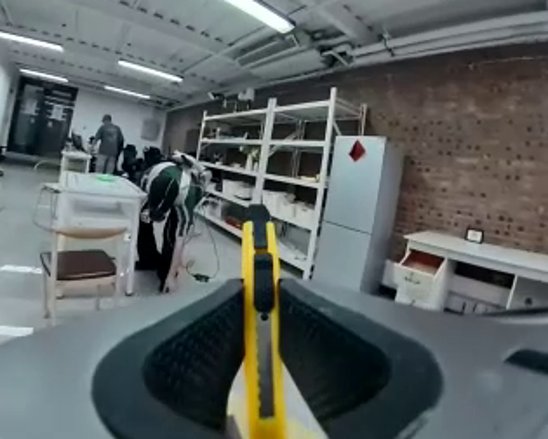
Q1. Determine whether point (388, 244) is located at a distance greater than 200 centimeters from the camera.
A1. Yes

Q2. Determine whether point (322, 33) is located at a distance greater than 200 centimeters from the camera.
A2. Yes

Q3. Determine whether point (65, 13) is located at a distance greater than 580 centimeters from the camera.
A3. No

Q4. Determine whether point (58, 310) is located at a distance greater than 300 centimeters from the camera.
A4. No

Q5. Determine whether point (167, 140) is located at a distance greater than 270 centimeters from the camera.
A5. Yes

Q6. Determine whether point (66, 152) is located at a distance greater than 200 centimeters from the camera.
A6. Yes

